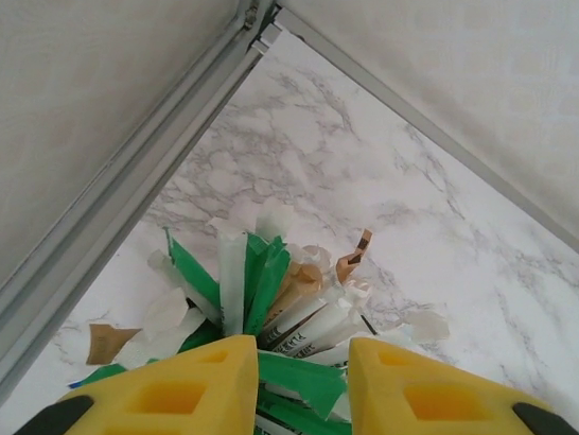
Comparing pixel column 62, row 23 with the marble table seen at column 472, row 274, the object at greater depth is the marble table seen at column 472, row 274.
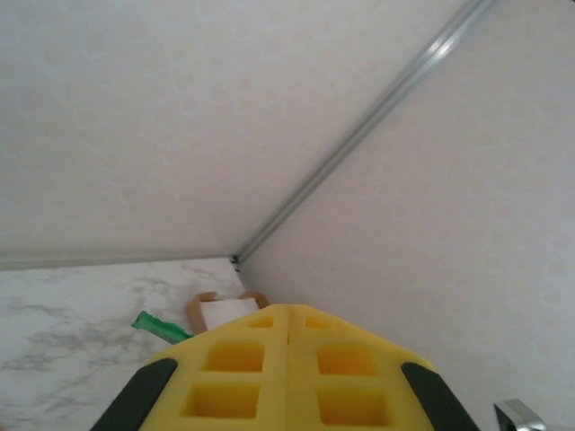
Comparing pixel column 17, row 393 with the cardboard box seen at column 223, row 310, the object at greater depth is the cardboard box seen at column 223, row 310.
